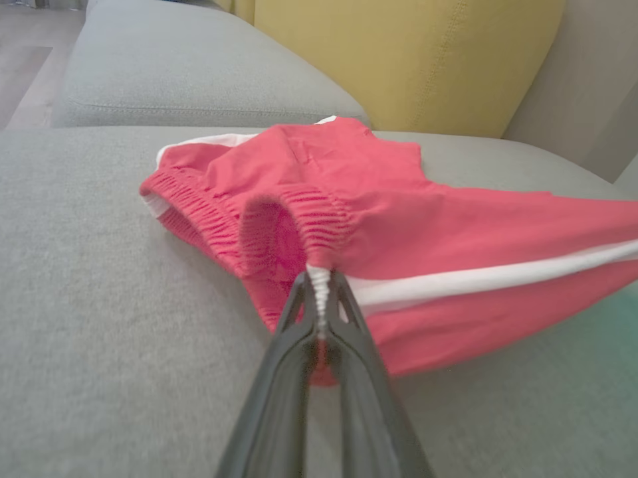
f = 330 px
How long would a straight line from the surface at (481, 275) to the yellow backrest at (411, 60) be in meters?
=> Roughly 0.623 metres.
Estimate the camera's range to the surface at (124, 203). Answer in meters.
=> Roughly 0.222 metres.
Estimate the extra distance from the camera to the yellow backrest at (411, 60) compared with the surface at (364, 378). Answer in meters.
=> Roughly 0.563 metres.
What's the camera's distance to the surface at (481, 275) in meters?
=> Roughly 0.131 metres.
